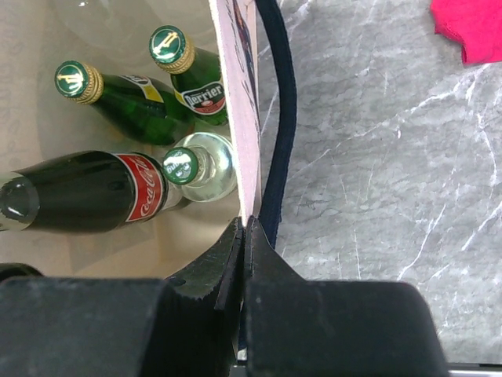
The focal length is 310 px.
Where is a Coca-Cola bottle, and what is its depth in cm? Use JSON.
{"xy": [89, 192], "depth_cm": 19.4}
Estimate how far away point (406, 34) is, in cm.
35.8
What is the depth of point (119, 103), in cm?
24.6
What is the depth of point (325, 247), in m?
0.38
